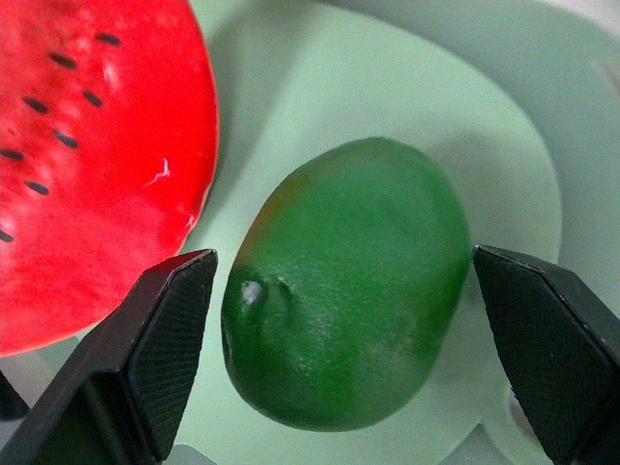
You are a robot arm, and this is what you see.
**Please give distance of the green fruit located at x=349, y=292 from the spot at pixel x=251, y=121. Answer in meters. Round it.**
0.09 meters

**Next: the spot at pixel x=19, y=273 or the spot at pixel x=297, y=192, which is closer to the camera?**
the spot at pixel x=297, y=192

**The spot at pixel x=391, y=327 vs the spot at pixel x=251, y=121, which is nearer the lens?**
the spot at pixel x=391, y=327

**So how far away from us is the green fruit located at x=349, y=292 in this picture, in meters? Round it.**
0.08 meters

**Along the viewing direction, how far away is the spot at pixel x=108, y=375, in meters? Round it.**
0.06 meters

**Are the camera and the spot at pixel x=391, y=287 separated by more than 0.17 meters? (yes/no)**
no

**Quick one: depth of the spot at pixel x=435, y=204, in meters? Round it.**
0.08 meters

